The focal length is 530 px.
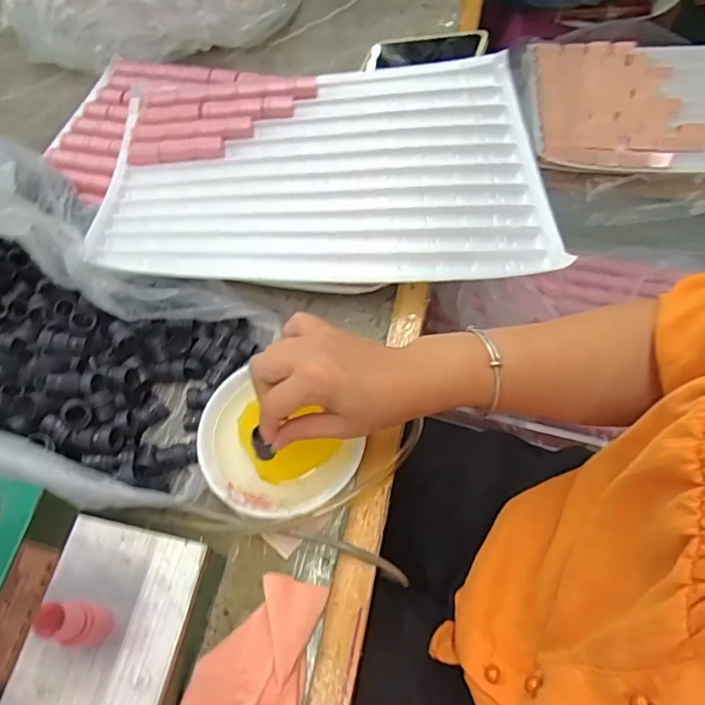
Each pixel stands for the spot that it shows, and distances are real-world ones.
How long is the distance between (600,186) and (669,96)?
0.732 feet

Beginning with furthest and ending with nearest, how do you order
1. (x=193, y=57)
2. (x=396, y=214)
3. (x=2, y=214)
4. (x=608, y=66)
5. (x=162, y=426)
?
(x=608, y=66), (x=193, y=57), (x=396, y=214), (x=162, y=426), (x=2, y=214)

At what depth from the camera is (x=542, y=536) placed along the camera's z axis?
407mm

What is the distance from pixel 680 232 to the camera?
928 millimetres

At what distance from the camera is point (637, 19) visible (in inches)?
42.43

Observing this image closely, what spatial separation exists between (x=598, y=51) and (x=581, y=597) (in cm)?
102.1

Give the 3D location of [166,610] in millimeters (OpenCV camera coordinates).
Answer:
(-123, 169, 339)

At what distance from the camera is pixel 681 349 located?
333mm

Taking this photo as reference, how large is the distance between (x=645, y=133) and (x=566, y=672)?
34.77 inches

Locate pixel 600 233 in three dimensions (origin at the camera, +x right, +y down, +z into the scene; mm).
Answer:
(432, -209, 952)

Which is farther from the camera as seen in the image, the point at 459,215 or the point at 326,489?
the point at 459,215

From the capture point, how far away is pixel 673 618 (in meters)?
0.230

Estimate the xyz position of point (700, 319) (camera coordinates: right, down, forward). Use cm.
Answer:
(20.7, -2.0, 32.8)

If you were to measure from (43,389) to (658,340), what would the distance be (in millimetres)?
446

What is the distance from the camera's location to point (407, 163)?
22.45 inches

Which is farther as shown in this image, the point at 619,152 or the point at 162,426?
the point at 619,152

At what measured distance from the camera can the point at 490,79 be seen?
625 mm

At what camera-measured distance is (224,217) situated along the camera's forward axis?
0.514 meters

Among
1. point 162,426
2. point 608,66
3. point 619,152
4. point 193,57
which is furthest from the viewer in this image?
point 608,66

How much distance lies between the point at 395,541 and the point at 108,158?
1.739 feet

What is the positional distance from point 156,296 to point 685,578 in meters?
0.417

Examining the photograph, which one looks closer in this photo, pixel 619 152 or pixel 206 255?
pixel 206 255

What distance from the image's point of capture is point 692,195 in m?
0.863
